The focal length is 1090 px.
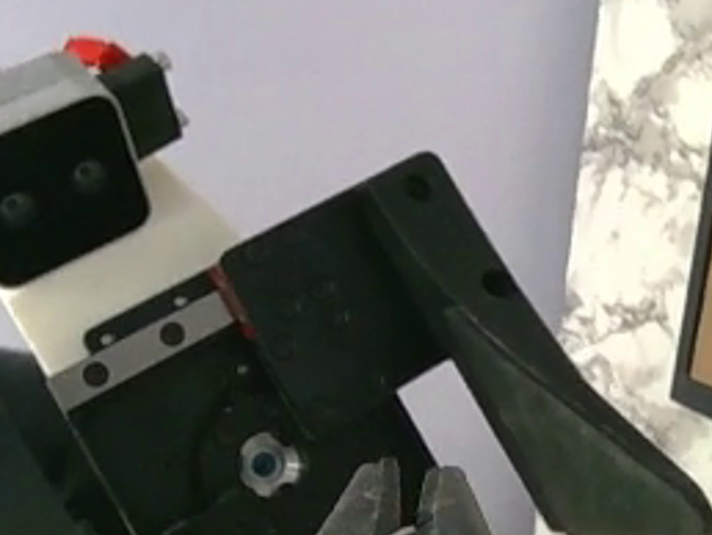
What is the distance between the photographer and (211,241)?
0.922 feet

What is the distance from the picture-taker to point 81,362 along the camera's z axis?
259 mm

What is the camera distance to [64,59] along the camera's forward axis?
10.34 inches

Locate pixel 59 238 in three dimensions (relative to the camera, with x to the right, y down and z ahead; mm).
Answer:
(-70, -6, 269)

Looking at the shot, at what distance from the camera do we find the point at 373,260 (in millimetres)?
272

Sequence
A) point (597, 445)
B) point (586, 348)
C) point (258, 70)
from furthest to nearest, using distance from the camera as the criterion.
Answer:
point (258, 70) > point (586, 348) > point (597, 445)

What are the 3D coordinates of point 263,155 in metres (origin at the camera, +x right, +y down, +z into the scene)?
(-0.068, -0.083, 0.840)

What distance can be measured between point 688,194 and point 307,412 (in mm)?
437

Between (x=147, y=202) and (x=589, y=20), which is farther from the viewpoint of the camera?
(x=589, y=20)

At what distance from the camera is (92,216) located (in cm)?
27.0

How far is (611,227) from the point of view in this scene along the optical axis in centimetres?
74.8

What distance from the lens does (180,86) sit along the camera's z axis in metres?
0.83

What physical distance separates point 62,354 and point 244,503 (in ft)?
0.19

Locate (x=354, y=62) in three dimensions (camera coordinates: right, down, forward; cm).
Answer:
(0.1, -15.7, 85.0)

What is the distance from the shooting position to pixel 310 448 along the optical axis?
0.27 metres

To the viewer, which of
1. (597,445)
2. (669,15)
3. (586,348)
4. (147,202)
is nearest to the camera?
(597,445)

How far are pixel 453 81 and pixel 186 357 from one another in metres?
0.63

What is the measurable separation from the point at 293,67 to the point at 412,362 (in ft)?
1.98

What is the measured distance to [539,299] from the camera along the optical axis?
0.87 metres

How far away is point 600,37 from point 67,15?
391mm

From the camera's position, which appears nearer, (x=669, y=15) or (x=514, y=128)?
(x=669, y=15)

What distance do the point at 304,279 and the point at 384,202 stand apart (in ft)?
0.09

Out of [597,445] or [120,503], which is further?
[120,503]
